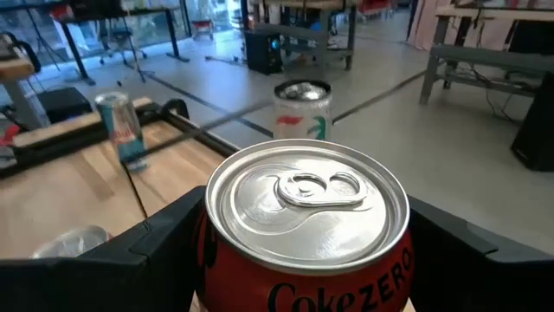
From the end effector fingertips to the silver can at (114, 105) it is 0.44 m.
